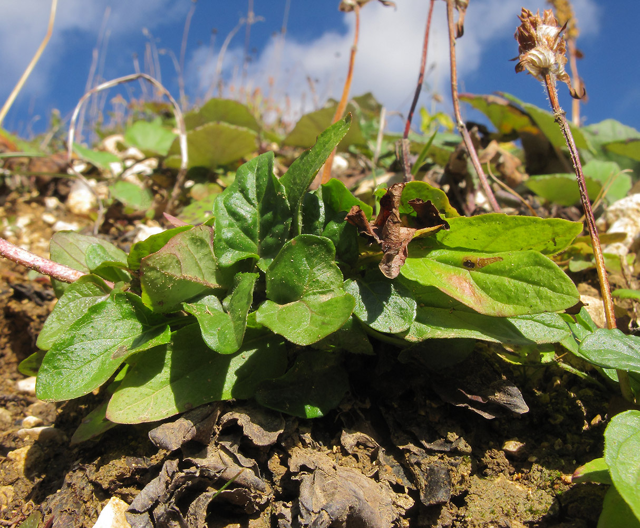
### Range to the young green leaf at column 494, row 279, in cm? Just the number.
12.2

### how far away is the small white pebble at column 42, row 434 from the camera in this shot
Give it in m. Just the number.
0.147

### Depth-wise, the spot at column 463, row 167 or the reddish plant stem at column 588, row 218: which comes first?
reddish plant stem at column 588, row 218

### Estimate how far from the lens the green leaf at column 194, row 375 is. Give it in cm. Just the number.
13.0

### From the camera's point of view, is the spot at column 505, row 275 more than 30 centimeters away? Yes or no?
no

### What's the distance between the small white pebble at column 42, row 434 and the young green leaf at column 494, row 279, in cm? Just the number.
11.7

